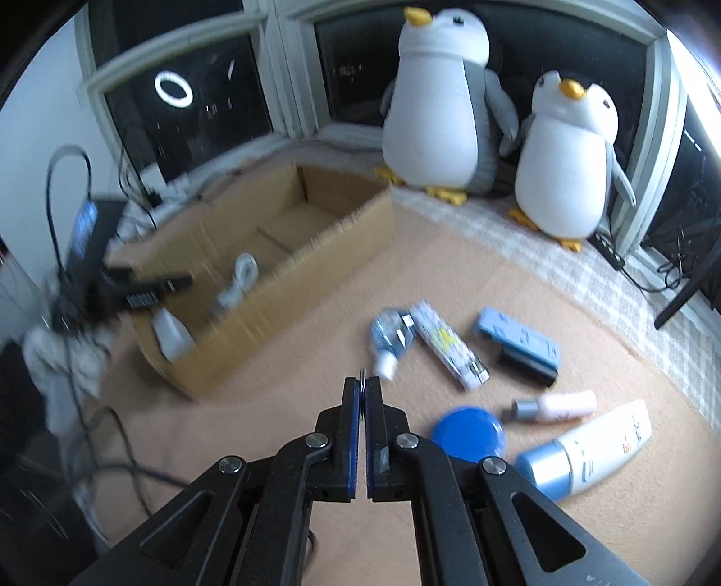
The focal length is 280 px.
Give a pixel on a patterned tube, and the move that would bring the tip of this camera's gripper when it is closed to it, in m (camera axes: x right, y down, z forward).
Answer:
[445, 345], offset (0.062, -0.013, 0.073)

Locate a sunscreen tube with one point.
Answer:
(590, 450)

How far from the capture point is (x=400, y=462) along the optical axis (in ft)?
0.243

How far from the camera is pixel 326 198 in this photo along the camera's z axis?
0.329m

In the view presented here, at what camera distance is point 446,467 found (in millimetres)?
66

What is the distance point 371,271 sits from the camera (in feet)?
0.889

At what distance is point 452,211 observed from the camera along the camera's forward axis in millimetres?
325

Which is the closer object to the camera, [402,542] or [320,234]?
[402,542]

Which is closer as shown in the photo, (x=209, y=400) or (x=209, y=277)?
(x=209, y=400)

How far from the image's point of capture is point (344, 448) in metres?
0.077

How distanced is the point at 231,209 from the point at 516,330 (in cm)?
32.7

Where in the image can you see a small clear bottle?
(389,338)

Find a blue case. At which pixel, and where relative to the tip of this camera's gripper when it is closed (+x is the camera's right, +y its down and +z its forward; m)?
(517,340), offset (0.119, -0.016, 0.060)

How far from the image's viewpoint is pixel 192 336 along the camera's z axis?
241 millimetres

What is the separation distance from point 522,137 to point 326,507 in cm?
41.2

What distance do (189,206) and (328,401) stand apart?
48.8 centimetres

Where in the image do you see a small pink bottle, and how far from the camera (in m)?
(559, 403), 0.153 m

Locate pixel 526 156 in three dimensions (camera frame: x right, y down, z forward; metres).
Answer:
(0.190, -0.182, 0.243)

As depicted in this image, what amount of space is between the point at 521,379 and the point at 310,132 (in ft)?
2.267

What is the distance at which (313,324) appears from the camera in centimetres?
24.1

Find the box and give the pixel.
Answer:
(252, 334)

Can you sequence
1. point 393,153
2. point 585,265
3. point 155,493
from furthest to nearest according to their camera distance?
point 393,153 → point 585,265 → point 155,493

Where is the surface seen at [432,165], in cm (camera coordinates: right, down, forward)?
(9.0, -18.7, 30.8)
